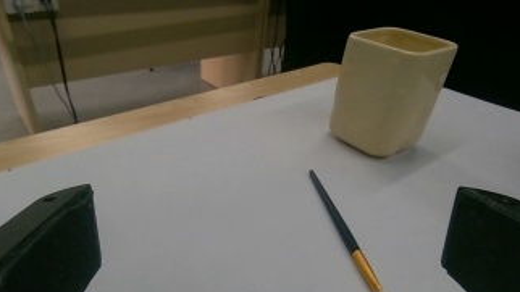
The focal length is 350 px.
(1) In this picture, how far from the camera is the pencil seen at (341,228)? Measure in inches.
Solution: 10.8 inches
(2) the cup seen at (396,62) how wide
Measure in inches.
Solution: 3.8 inches
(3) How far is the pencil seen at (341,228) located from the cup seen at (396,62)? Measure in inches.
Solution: 6.3 inches
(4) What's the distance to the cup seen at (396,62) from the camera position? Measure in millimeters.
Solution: 307 millimeters
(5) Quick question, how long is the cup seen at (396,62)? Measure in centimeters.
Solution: 13.8 centimeters
